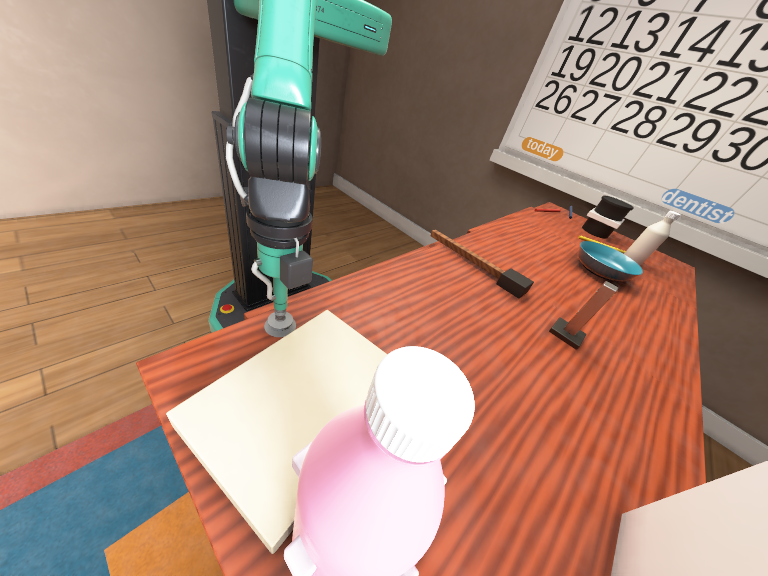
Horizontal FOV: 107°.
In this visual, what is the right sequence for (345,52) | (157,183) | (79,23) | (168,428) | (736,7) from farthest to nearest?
(345,52)
(157,183)
(79,23)
(736,7)
(168,428)

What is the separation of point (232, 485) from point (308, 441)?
7.0 cm

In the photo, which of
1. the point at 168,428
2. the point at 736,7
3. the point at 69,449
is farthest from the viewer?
the point at 736,7

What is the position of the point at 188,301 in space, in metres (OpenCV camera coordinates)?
(-0.963, 0.066, 1.394)

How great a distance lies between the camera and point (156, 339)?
3.948 ft

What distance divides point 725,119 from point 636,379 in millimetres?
1339

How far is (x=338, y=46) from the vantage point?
222.2 centimetres

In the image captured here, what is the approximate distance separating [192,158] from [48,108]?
654mm

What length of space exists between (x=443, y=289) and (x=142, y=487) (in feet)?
3.393

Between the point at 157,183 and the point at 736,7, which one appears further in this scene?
the point at 157,183

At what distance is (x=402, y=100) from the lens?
6.943 ft

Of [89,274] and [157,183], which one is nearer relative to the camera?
[89,274]

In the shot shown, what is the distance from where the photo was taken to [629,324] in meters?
0.651

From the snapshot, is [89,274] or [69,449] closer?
[69,449]

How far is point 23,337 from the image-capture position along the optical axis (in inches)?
42.83

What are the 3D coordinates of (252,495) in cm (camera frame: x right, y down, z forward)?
(-11.2, 17.7, 24.2)

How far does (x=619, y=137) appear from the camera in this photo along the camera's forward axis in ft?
4.348

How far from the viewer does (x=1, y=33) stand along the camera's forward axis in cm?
123.4

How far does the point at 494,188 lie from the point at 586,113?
0.579m

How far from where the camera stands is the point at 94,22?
1382 millimetres

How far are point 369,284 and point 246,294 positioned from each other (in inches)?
28.39

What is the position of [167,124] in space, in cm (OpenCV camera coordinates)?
(-136.6, -103.1, 178.5)

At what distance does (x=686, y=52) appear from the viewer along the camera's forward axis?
3.664 feet
